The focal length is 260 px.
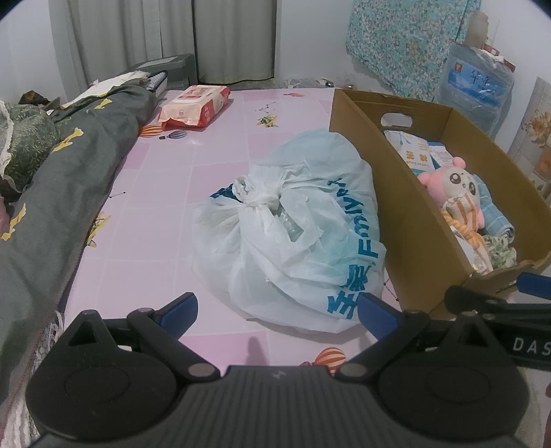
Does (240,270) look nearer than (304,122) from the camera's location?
Yes

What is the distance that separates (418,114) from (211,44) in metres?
2.214

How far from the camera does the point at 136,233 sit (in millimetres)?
310

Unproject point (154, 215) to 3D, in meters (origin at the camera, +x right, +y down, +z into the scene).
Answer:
(-0.173, -0.025, 0.334)

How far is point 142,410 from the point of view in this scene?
39 mm

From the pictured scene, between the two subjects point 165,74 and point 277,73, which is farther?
point 277,73

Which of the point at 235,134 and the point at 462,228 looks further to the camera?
the point at 235,134

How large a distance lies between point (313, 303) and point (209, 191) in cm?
25.1

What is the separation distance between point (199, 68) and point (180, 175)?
2.258 metres

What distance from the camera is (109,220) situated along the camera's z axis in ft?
1.044

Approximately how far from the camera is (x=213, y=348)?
0.753ft

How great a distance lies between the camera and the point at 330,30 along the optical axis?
157.5 cm

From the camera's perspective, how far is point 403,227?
0.808 feet

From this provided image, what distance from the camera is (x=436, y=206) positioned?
0.659ft

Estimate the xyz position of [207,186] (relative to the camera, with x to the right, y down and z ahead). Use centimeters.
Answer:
(-10.7, -7.3, 38.2)

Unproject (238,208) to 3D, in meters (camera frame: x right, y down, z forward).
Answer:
(-0.038, -0.024, 0.249)

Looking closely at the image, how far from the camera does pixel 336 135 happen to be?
0.285m

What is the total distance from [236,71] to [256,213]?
238.8cm

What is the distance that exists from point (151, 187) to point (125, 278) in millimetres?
170

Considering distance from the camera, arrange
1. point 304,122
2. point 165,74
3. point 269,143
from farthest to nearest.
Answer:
point 165,74, point 304,122, point 269,143

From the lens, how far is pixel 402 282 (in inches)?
9.90

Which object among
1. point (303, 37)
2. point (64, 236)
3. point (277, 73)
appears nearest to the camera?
point (64, 236)

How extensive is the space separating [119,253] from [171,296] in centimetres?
10.1
